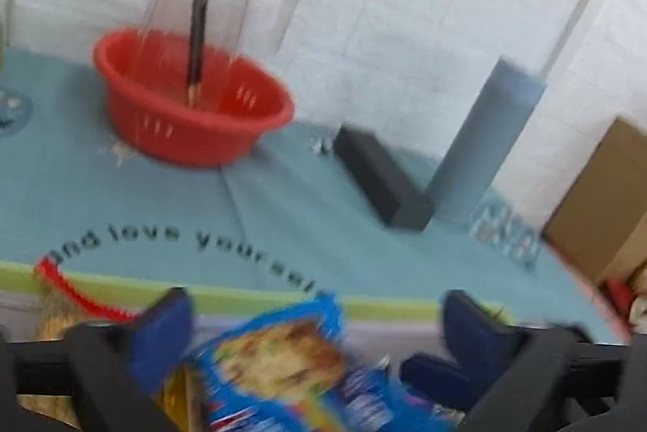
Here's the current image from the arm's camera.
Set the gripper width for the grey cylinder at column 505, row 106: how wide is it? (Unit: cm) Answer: 5.7 cm.
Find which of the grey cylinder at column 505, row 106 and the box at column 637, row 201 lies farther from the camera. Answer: The box.
